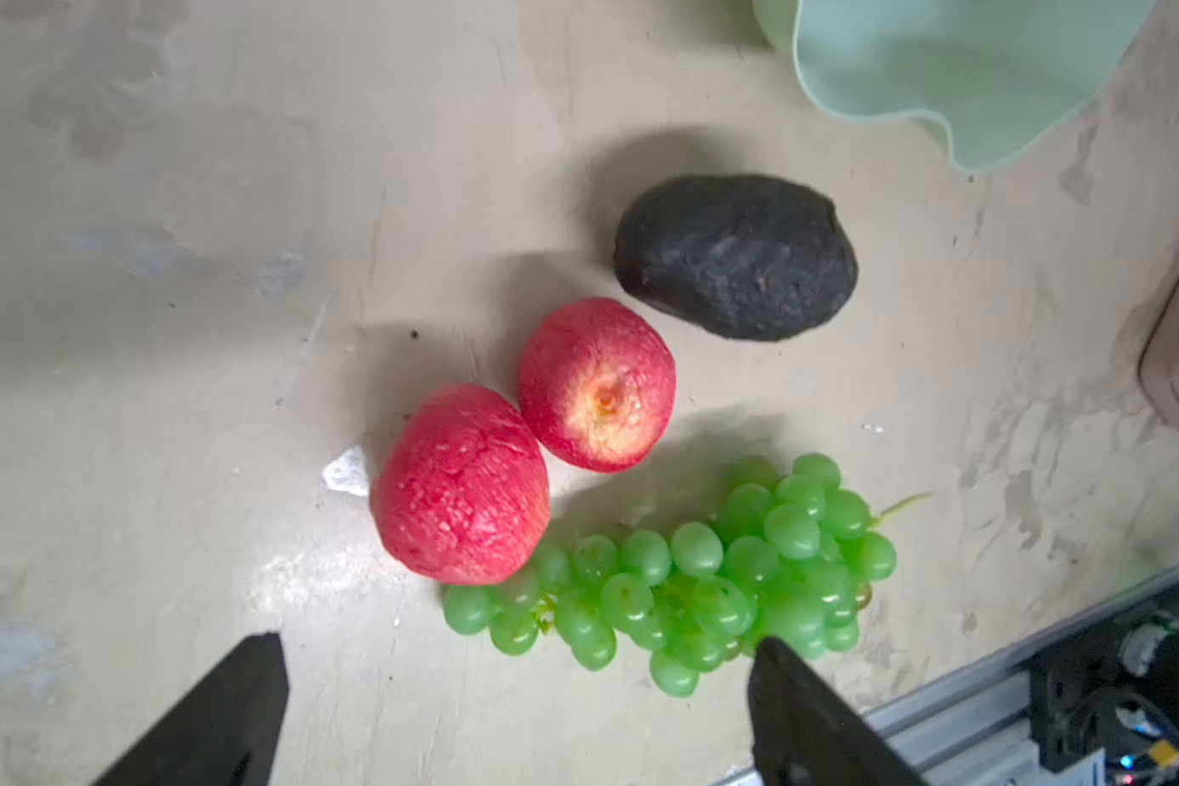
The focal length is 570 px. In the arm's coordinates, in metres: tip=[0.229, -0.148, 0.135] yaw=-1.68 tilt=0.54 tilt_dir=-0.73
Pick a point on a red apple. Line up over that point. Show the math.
Red apple: at (598, 364)
Where the gripper would land: (425, 530)
Offset right in the picture ≈ 0.056 m
Offset up in the picture ≈ 0.042 m
Picture right, in the arm's axes = (cos(yaw), sin(yaw)) = (cos(-1.68), sin(-1.68)) = (-0.109, -0.994)
Picture up, in the arm's axes = (-sin(yaw), cos(yaw)) = (0.994, -0.109)
Move = offset right * picture right + offset up * picture up = 0.056 * (-0.109, -0.994) + 0.042 * (0.994, -0.109) = (0.036, -0.060) m
New position = tip + move = (0.229, -0.148) + (0.036, -0.060) = (0.265, -0.208) m
Distance to move = sqrt(0.036^2 + (-0.060)^2) = 0.070 m
Lined up before the move (within 0.02 m)? 0.070 >= 0.02, so no
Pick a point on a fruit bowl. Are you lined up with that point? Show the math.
Fruit bowl: at (966, 16)
Where the gripper would land: (425, 530)
Offset right in the picture ≈ 0.253 m
Offset up in the picture ≈ 0.183 m
Picture right, in the arm's axes = (cos(yaw), sin(yaw)) = (cos(-1.68), sin(-1.68)) = (-0.109, -0.994)
Picture up, in the arm's axes = (-sin(yaw), cos(yaw)) = (0.994, -0.109)
Move = offset right * picture right + offset up * picture up = 0.253 * (-0.109, -0.994) + 0.183 * (0.994, -0.109) = (0.154, -0.271) m
New position = tip + move = (0.229, -0.148) + (0.154, -0.271) = (0.383, -0.419) m
Distance to move = sqrt(0.154^2 + (-0.271)^2) = 0.312 m
Lined up (within 0.02 m)? 0.312 >= 0.02, so no
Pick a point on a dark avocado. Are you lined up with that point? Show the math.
Dark avocado: at (734, 250)
Where the gripper would land: (425, 530)
Offset right in the picture ≈ 0.103 m
Offset up in the picture ≈ 0.077 m
Picture right, in the arm's axes = (cos(yaw), sin(yaw)) = (cos(-1.68), sin(-1.68)) = (-0.109, -0.994)
Picture up, in the arm's axes = (-sin(yaw), cos(yaw)) = (0.994, -0.109)
Move = offset right * picture right + offset up * picture up = 0.103 * (-0.109, -0.994) + 0.077 * (0.994, -0.109) = (0.065, -0.111) m
New position = tip + move = (0.229, -0.148) + (0.065, -0.111) = (0.294, -0.259) m
Distance to move = sqrt(0.065^2 + (-0.111)^2) = 0.129 m
Lined up (within 0.02 m)? 0.129 >= 0.02, so no
